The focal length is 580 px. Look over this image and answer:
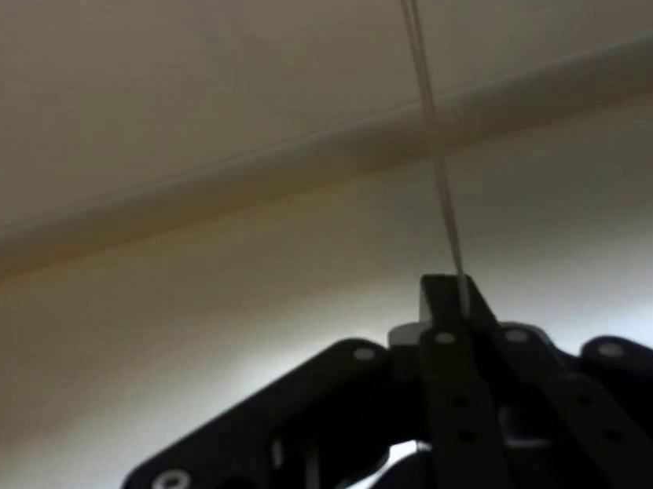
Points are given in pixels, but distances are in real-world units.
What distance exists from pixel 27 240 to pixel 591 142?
0.26 metres

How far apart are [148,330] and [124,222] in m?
0.05

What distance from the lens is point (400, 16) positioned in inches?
9.55

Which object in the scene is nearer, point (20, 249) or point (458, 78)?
point (458, 78)

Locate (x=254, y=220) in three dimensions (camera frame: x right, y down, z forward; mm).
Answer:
(-33, -11, 268)

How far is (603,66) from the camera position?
0.756ft

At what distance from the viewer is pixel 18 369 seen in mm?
298

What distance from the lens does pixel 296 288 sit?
26.8 centimetres

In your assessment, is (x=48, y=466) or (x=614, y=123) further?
(x=48, y=466)

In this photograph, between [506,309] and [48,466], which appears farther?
[48,466]

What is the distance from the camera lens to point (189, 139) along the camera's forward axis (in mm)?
268

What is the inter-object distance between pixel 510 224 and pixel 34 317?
23.3 cm

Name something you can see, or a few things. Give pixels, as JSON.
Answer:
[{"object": "doubled pull cord", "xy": [431, 120]}]

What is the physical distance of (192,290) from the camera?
0.28 meters

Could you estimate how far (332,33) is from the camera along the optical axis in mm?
249

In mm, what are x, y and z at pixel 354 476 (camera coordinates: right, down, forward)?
(6, 48, 118)

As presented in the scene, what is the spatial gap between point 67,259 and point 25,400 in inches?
3.10

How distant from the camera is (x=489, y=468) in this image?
0.260ft
